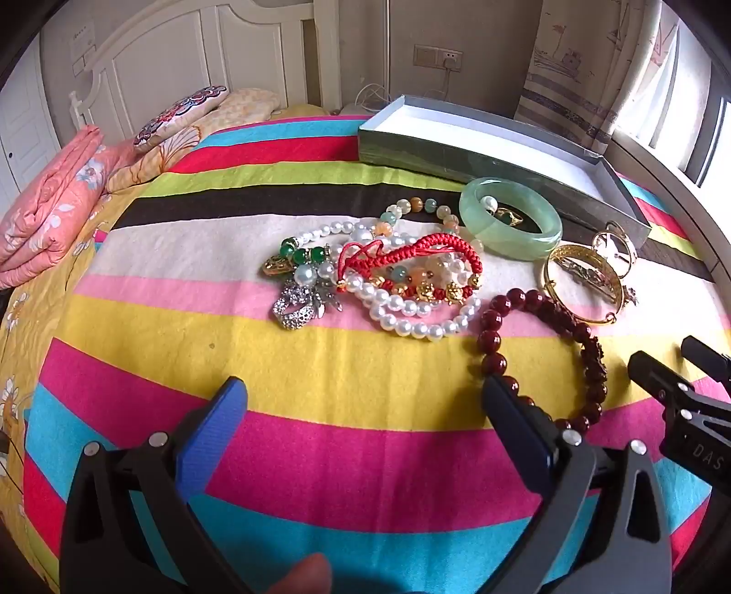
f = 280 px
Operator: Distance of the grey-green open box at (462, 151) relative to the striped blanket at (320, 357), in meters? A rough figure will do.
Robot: 0.18 m
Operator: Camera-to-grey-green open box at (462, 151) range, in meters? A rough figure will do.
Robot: 0.19 m
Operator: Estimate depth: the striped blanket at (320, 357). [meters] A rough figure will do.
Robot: 0.12 m
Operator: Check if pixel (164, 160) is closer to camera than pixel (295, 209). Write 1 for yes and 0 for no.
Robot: 0
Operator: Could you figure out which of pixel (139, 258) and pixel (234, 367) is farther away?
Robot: pixel (139, 258)
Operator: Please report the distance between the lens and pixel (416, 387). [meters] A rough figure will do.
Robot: 0.11 m
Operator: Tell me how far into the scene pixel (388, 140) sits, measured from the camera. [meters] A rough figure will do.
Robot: 0.20 m
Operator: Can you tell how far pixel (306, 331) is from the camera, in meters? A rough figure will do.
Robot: 0.13 m
